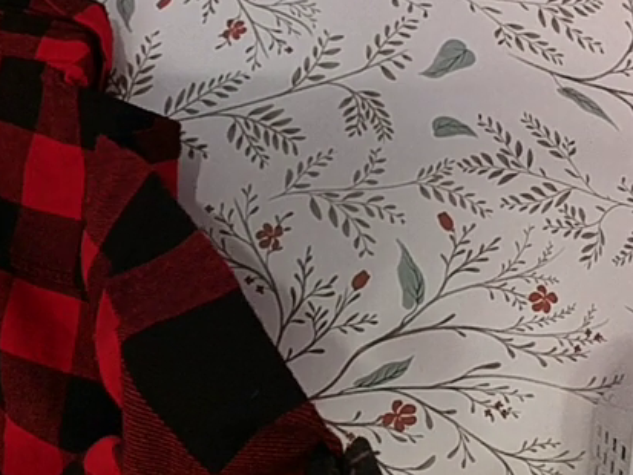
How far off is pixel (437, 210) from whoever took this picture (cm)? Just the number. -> 24.9
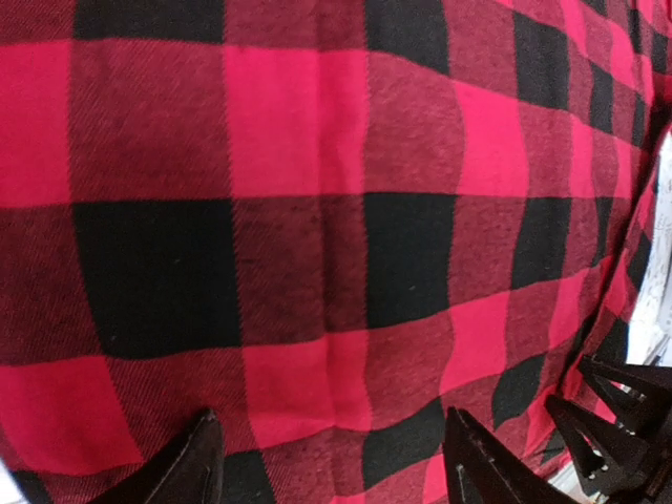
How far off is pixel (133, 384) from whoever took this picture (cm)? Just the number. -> 8.0
